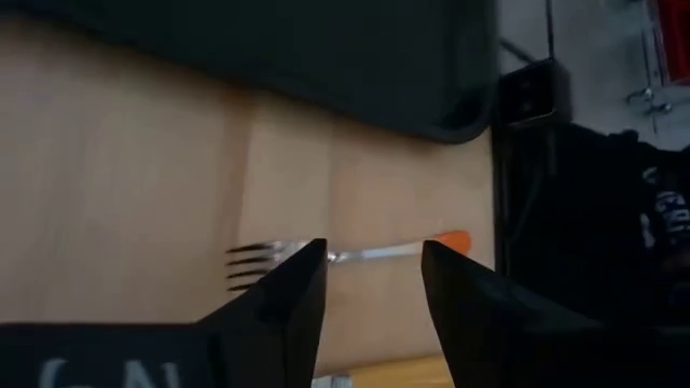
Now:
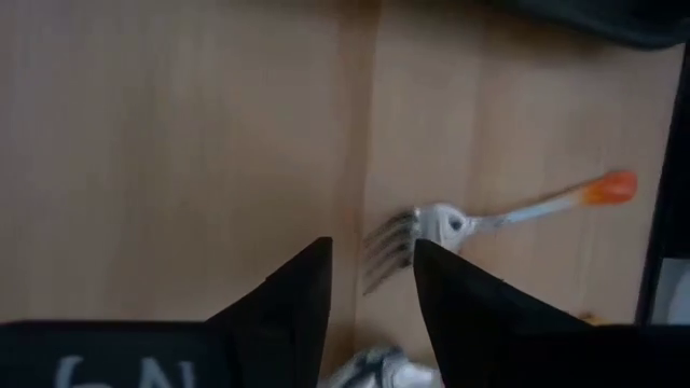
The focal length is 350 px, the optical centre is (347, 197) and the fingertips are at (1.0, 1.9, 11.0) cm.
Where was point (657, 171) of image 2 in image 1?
[488, 235]
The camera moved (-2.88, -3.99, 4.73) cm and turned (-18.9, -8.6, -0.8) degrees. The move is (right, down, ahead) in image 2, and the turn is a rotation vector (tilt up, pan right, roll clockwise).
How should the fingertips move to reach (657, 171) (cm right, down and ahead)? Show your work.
Same point in image 1: (488, 235)
Lens distortion: small
Without the rotation = (488, 235) rotated by (18.9, 8.6, 0.8) degrees = (558, 119)
Disparity in x = 558 - 657 = -99 px
Pixels from centre = 558 - 347 = 211 px
Depth = (focal length * move right - pixels from centre * move ahead) / disparity = (350 * (-2.88) - 211 * 4.73) / (-99) = (-1008 - 998.03) / (-99) = -2006.03 / (-99) = 20.3 cm
Right of the camera ~ 18.2 cm
Down from the camera ~ -1.5 cm
From the fingertips = (right, down, depth) - fingertips = (18.2, -1.5, 20.3) - (1.0, 1.9, 11.0) = (17.2, -3.4, 9.3) cm
If I closed now, would that point be between the fingertips? no
